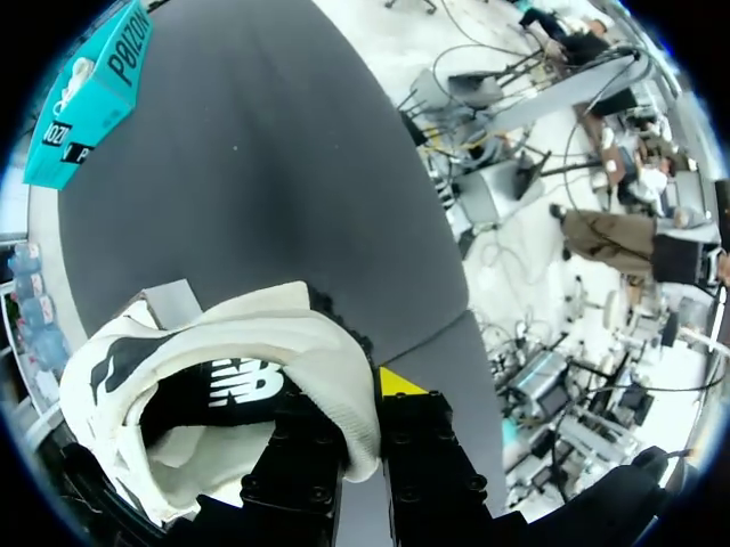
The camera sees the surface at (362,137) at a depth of 29.8 cm.
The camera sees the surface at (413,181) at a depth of 32.3 cm.
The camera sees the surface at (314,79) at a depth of 26.8 cm.
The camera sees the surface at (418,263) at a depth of 33.8 cm.
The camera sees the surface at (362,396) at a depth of 8.2 cm.
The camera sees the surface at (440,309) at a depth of 35.6 cm.
